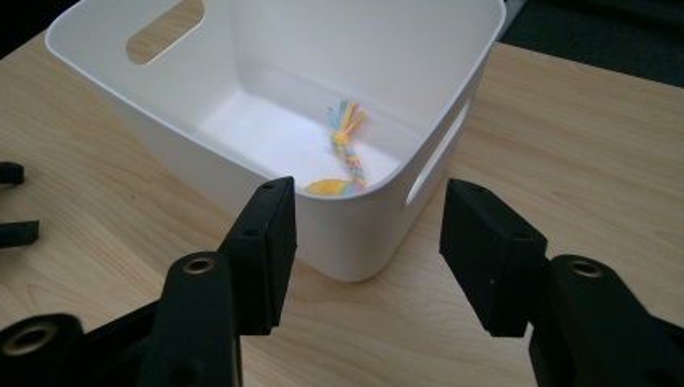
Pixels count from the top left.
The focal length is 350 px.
Operator: Now find how far the point at (408, 89) is from the white bin seen at (379, 234). Report lengths in cm.
Robot: Roughly 17.1 cm.
Operator: How far away does the point at (565, 99) sit from the point where this was shot? Report lengths in cm.
Robot: Roughly 34.7 cm.
Operator: please estimate depth for the white bin seen at (379, 234)
Report lengths in cm.
Robot: Roughly 19.1 cm.
Operator: From where this photo was taken, how far away is the point at (408, 89)? Report lengths in cm.
Robot: Roughly 31.1 cm.
Operator: Which one is closer up, the point at (134, 176) or the point at (650, 73)?
Robot: The point at (134, 176).
Operator: What distance separates the point at (29, 55) from the camera? Report lengths in cm.
Robot: Roughly 46.3 cm.
